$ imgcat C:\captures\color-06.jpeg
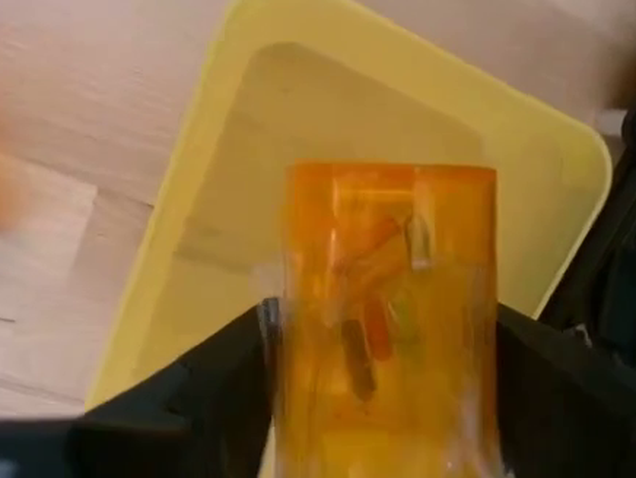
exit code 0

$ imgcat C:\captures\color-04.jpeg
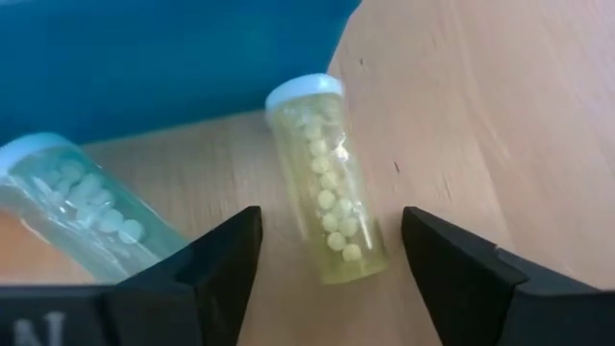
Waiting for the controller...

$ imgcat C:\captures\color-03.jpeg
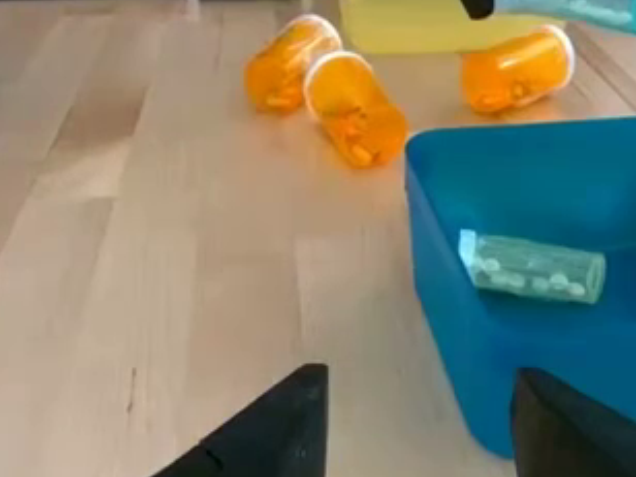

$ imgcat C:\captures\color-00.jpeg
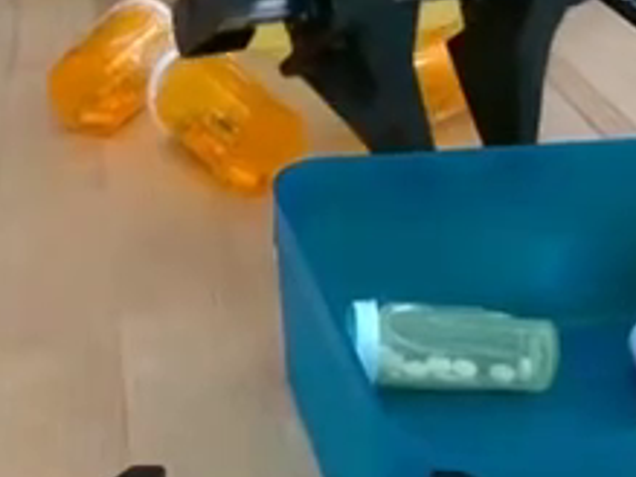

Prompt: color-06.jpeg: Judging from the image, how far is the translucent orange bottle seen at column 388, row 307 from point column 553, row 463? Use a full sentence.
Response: The actual distance between the translucent orange bottle seen at column 388, row 307 and point column 553, row 463 is close to 3.6 centimeters.

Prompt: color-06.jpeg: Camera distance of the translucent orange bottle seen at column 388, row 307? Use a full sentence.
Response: The camera sees the translucent orange bottle seen at column 388, row 307 at a depth of 8.7 centimeters.

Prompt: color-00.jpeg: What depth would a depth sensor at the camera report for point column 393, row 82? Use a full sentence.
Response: Looking through the camera, point column 393, row 82 is about 33.9 centimeters away.

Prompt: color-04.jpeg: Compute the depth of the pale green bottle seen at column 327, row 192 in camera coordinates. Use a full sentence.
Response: The estimated depth of the pale green bottle seen at column 327, row 192 from the camera is 10.4 centimeters.

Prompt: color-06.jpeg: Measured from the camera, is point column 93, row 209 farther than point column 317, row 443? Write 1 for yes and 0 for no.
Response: 1

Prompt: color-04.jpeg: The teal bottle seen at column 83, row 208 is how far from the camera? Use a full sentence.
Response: The teal bottle seen at column 83, row 208 lies at roughly 8.9 centimeters from the camera.

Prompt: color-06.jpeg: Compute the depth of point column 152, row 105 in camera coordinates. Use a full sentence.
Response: The image puts point column 152, row 105 at a depth of 18.1 centimeters.

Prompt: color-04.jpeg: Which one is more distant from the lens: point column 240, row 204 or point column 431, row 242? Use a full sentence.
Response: Of the two, point column 240, row 204 and point column 431, row 242, the farther is point column 240, row 204.

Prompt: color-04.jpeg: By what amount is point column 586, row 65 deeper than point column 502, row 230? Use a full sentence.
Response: The extra depth of point column 586, row 65 over point column 502, row 230 is 2.0 centimeters.

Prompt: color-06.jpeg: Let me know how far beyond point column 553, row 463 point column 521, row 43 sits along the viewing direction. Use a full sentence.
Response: Relative to the camera, point column 521, row 43 is deeper than point column 553, row 463 by 11.4 centimeters.

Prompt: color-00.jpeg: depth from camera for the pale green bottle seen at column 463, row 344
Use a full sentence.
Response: The pale green bottle seen at column 463, row 344 is at a depth of 29.6 centimeters.

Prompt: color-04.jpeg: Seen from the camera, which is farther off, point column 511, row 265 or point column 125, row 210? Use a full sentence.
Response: Between point column 511, row 265 and point column 125, row 210, the object deeper in the scene is point column 125, row 210.

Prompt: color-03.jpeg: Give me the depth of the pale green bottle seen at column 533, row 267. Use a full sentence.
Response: By my estimate, the pale green bottle seen at column 533, row 267 is 28.3 centimeters from the camera.

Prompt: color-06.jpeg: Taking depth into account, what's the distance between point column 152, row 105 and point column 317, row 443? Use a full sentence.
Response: The estimated distance from point column 317, row 443 to point column 152, row 105 is 14.4 centimeters.

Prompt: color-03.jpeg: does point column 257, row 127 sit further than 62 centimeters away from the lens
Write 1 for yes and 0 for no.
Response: 0

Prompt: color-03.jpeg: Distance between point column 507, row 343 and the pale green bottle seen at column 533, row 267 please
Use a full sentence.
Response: The estimated distance from the pale green bottle seen at column 533, row 267 to point column 507, row 343 is 10.8 centimeters.

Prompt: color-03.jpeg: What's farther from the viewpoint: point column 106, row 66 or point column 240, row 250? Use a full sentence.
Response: Comparing point column 240, row 250 and point column 106, row 66, the more distant object is point column 106, row 66.

